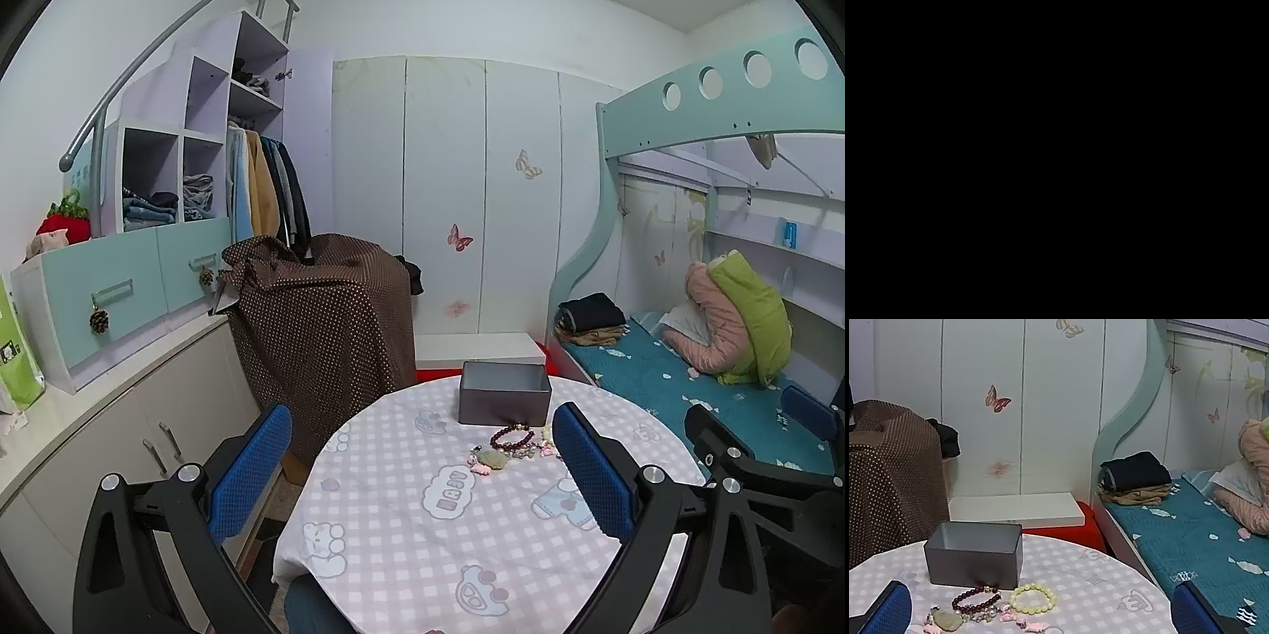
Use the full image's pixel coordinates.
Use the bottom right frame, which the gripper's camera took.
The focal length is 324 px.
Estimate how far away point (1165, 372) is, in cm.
152.9
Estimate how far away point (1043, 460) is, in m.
1.645
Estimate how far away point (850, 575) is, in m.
0.483
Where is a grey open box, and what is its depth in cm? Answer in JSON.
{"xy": [975, 554], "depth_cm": 45.8}
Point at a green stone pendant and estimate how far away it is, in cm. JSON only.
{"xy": [946, 621], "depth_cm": 39.6}
